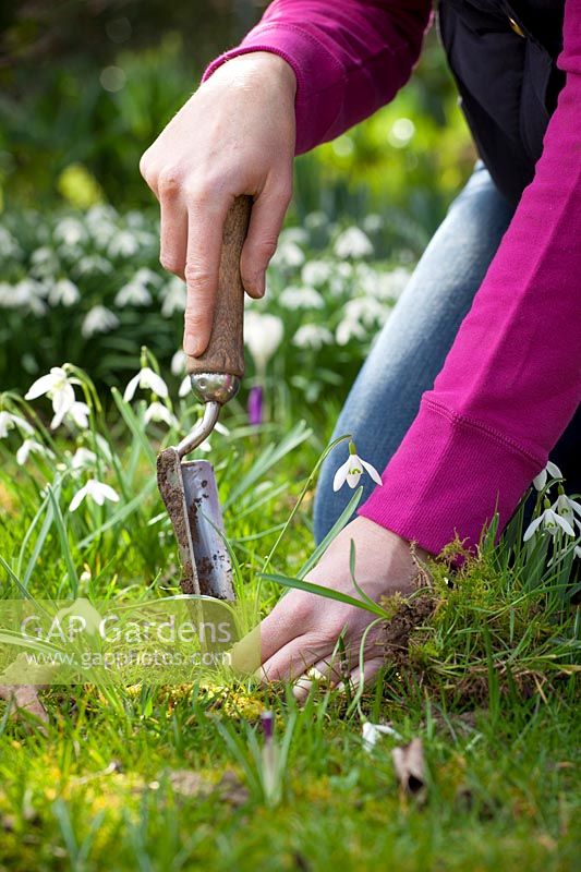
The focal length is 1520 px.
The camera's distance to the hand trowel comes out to 80.1 centimetres.
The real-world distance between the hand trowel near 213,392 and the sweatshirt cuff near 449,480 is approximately 13.3 centimetres.
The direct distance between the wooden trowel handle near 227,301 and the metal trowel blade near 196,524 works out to 12.2 centimetres.
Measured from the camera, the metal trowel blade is 81.8 centimetres away.
